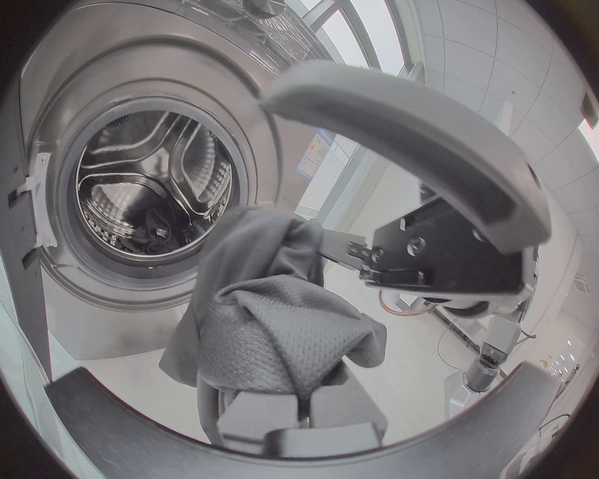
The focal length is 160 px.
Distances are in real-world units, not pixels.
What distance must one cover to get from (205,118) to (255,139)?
0.289 ft

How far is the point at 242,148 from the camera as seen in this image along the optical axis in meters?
0.227

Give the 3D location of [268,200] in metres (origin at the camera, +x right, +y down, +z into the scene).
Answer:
(-0.064, -0.080, 0.327)

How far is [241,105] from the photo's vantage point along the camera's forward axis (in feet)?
0.597

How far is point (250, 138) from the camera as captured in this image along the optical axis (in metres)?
0.225

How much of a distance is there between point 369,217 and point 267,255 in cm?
248.4

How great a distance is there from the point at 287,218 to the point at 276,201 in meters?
0.246

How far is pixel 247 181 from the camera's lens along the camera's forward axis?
0.266 m

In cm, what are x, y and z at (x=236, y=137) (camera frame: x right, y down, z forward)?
(-9.4, -15.2, 21.1)

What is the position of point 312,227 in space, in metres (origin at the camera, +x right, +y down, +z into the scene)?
(0.009, -0.008, 0.112)

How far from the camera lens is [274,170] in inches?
11.50

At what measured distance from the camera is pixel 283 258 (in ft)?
0.344

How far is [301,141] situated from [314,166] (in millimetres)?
74

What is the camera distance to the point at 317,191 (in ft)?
5.799

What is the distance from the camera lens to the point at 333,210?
1919 mm

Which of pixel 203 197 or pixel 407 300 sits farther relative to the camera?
pixel 407 300

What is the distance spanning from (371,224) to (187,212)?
2.337 meters

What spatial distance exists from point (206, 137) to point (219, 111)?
33.2 centimetres

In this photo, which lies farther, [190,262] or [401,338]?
[401,338]

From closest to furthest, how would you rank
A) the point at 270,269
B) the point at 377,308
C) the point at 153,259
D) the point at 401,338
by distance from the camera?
the point at 270,269, the point at 153,259, the point at 401,338, the point at 377,308

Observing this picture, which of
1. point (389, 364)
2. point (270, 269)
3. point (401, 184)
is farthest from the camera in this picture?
point (401, 184)

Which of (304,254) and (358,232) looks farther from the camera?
(358,232)

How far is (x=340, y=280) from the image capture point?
1378 mm
